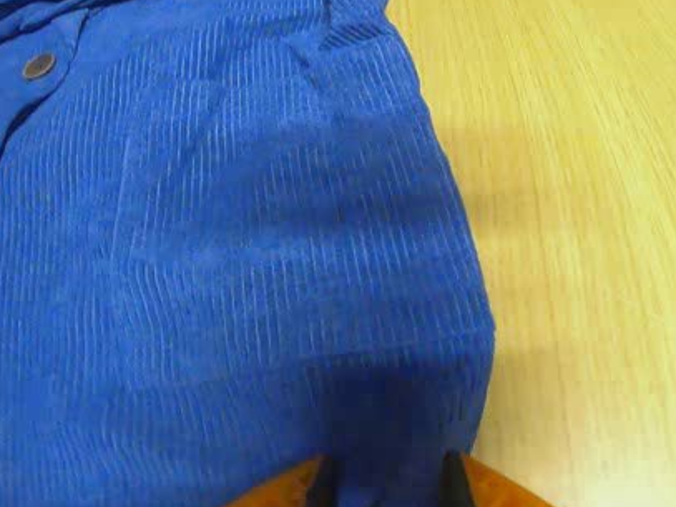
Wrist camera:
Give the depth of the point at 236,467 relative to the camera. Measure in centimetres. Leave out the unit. 13
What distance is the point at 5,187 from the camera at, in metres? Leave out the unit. 0.19
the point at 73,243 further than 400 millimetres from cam No.
